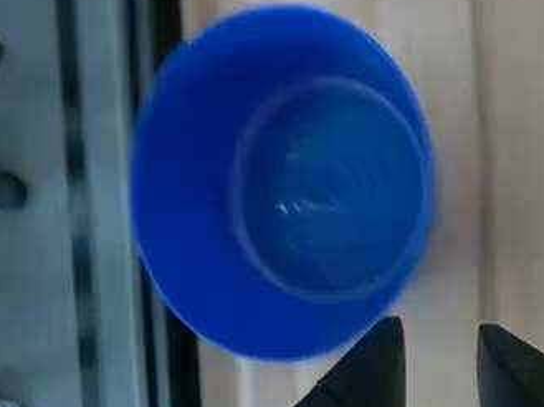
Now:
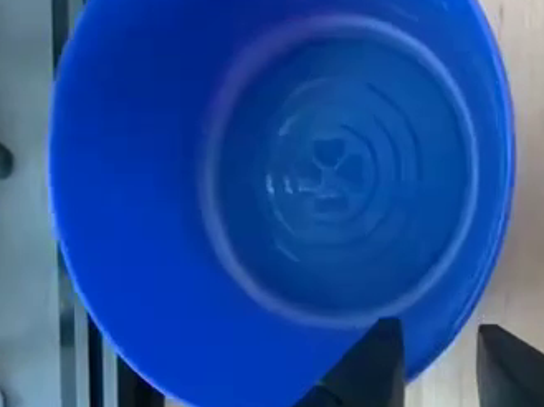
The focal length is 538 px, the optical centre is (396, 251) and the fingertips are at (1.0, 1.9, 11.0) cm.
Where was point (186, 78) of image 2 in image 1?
[217, 129]
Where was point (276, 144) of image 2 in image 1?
[283, 173]
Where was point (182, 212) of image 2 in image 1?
[218, 224]
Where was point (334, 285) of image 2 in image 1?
[330, 272]
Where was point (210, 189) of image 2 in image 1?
[237, 206]
